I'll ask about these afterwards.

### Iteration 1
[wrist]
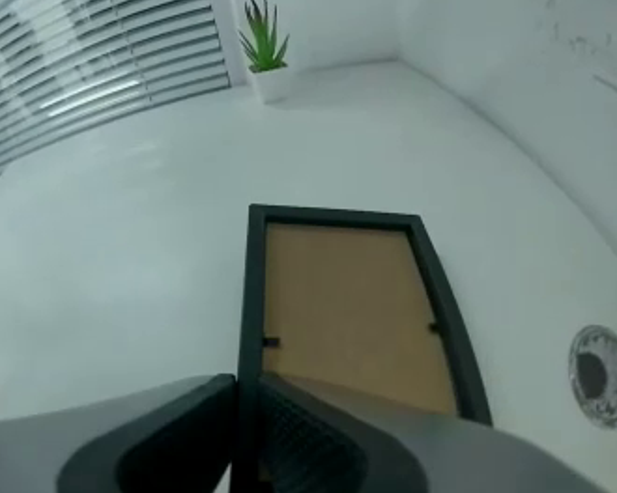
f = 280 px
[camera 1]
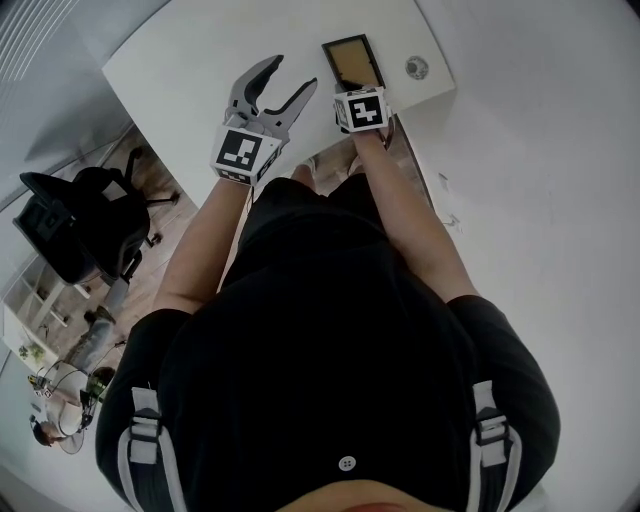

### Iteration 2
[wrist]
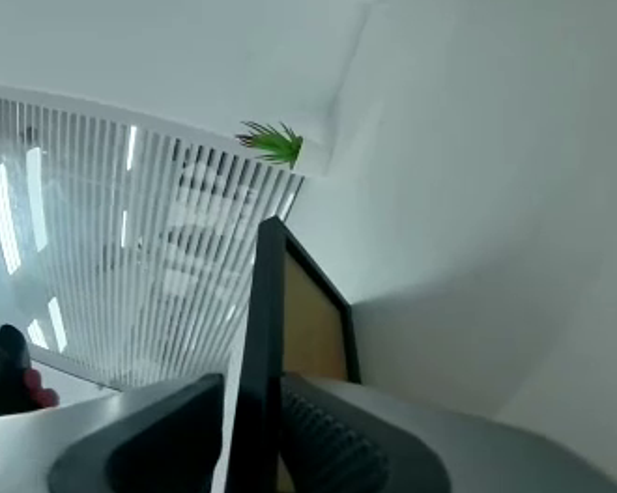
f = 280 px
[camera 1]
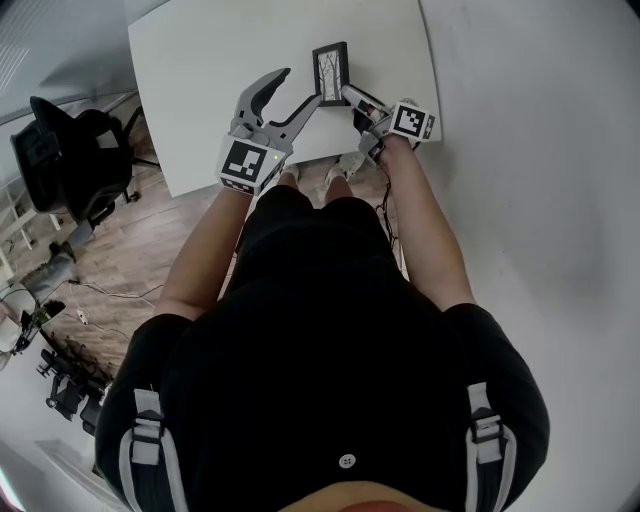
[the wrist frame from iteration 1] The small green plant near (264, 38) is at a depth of 12.7 inches.
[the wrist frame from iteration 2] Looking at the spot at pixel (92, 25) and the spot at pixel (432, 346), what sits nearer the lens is the spot at pixel (432, 346).
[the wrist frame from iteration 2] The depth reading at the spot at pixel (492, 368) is 4.8 inches.
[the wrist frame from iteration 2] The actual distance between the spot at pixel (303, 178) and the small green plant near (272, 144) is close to 6.0 inches.
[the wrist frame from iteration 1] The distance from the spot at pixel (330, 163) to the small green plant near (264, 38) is 8.3 inches.
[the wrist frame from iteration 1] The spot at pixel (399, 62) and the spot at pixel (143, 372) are 23.6 inches apart.
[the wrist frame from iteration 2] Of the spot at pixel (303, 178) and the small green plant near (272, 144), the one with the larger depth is the spot at pixel (303, 178).
